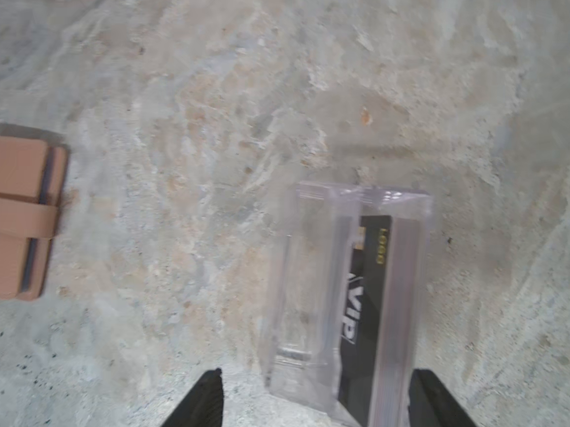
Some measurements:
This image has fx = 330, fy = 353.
Operator: From the camera's viewpoint, is the gripper to the left of the black VIP card? True or false?
Robot: true
Operator: Would the gripper's fingertips be short of the black VIP card after a 200 mm push forward? True or false?
Robot: false
